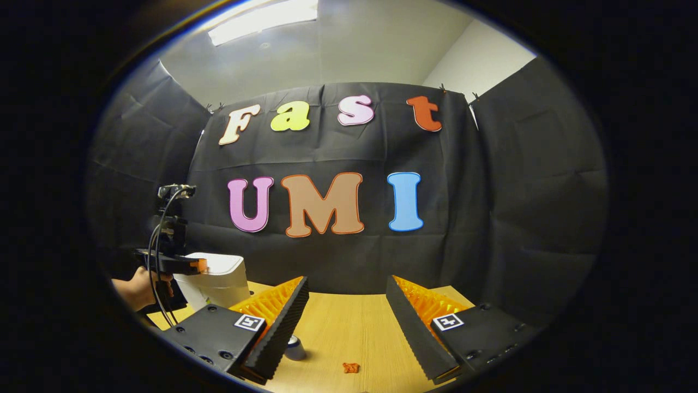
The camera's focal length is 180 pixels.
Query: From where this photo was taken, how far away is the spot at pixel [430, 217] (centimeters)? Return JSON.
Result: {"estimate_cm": 73.5}
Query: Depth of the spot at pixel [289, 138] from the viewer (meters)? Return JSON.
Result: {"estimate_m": 0.819}
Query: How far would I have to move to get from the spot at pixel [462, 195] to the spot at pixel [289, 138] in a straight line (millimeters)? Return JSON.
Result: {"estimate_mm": 913}
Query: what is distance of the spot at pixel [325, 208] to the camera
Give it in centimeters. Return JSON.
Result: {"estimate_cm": 77.8}
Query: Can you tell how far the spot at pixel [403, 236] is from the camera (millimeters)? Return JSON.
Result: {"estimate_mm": 750}
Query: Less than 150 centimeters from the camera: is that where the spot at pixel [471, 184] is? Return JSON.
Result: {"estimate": true}
